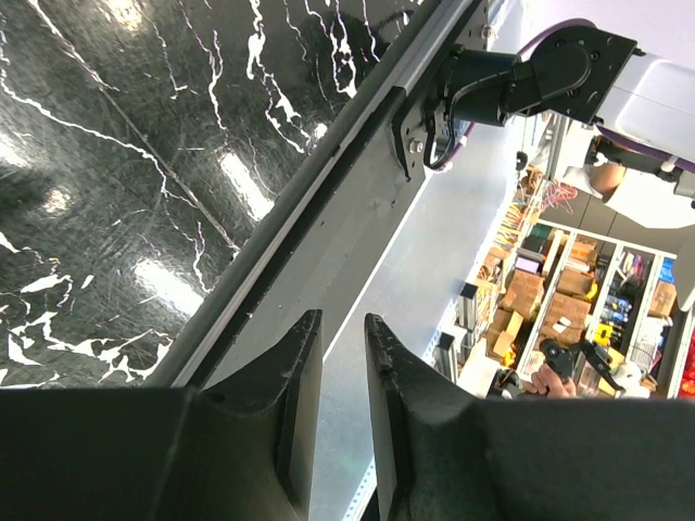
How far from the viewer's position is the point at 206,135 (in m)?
0.202

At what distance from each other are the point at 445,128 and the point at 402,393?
0.389 meters

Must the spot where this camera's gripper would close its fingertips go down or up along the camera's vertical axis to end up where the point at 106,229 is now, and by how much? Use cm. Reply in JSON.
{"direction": "up", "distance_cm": 3.4}

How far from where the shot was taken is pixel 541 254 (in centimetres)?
390.9

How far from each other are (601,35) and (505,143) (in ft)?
1.366

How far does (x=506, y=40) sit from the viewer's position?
1.771 ft

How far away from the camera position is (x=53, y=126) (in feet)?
0.479

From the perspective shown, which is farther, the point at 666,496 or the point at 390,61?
the point at 390,61

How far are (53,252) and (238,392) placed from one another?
12.8cm

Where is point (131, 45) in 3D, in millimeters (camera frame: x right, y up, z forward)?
(-83, 84, 159)

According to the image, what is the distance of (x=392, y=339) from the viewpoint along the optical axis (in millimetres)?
111

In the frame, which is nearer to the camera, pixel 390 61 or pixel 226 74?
pixel 226 74

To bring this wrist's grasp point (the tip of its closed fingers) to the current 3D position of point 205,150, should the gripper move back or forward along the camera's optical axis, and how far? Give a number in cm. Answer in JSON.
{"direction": "forward", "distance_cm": 5.5}

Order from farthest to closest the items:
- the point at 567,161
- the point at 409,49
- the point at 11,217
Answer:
the point at 567,161
the point at 409,49
the point at 11,217

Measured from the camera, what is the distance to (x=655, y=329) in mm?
3558

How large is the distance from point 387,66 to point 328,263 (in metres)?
0.160

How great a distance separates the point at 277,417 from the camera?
0.204 feet

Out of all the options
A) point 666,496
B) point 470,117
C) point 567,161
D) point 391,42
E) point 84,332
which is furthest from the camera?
point 567,161

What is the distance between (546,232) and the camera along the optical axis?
3.978 meters

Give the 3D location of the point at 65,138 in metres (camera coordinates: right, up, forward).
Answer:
(-0.102, 0.045, 0.150)

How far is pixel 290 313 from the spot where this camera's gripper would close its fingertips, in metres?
0.169

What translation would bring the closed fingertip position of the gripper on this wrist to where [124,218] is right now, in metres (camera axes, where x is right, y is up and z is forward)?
(-0.094, 0.039, 0.030)

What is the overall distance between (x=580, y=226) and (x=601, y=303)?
2.538ft

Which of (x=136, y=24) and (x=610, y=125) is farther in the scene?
(x=610, y=125)

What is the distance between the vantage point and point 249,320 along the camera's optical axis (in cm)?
27.5

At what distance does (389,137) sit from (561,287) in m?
4.020

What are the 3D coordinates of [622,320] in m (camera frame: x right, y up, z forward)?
(2.369, -0.488, 3.630)
